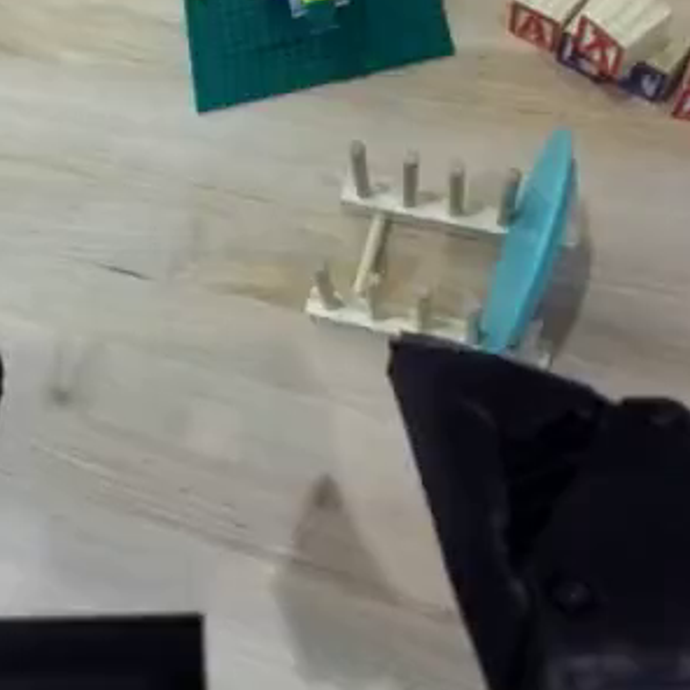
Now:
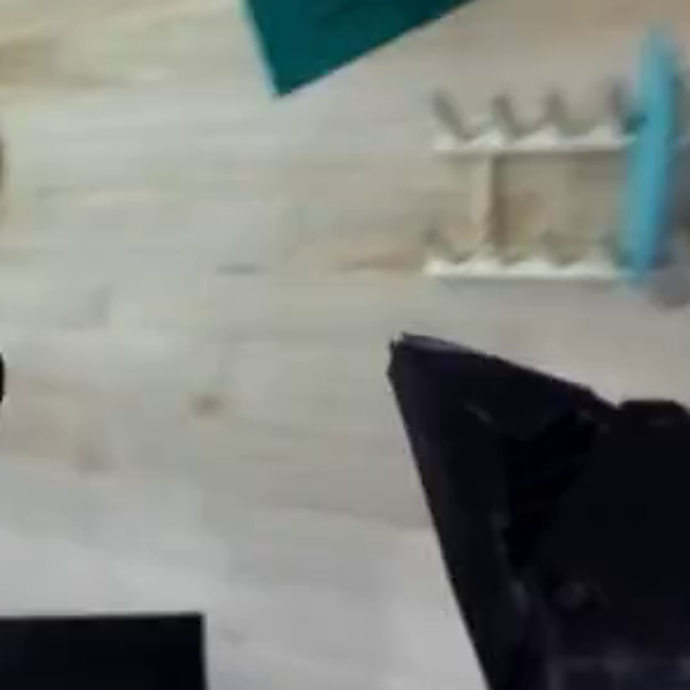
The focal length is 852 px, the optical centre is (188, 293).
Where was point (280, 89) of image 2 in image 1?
[202, 106]
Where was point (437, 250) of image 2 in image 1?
[319, 292]
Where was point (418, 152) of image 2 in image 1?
[319, 197]
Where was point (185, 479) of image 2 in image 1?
[26, 467]
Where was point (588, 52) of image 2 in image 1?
[489, 143]
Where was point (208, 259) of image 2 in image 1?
[96, 254]
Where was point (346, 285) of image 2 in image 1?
[227, 307]
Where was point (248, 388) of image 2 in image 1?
[110, 388]
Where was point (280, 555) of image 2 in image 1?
[109, 560]
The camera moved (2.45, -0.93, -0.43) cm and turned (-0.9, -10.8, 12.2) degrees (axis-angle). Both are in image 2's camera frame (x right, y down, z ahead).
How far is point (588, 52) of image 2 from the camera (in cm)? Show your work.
Match in image 1: (489, 143)
Lens distortion: small
With the camera's turn undone = (489, 143) rotated by (0.9, 10.8, -12.2) degrees = (640, 32)
Parallax in x = 640 - 588 = 52 px
Pixels from centre = 640 - 188 = 452 px
Depth = (focal length × move right - pixels from centre × move ahead) / parallax = (852 × 2.45 - 452 × (-0.43)) / 52 = (2087.4 - (-194.36)) / 52 = 2281.76 / 52 = 43.9 cm
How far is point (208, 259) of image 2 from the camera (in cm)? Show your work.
Match in image 1: (96, 254)
Lens distortion: small
With the camera's turn undone = (96, 254) rotated by (0.9, 10.8, -12.2) degrees = (248, 244)
Parallax in x = 248 - 208 = 40 px
Pixels from centre = 248 - 188 = 60 px
Depth = (focal length × move right - pixels from centre × move ahead) / parallax = (852 × 2.45 - 60 × (-0.43)) / 40 = (2087.4 - (-25.8)) / 40 = 2113.2 / 40 = 52.8 cm
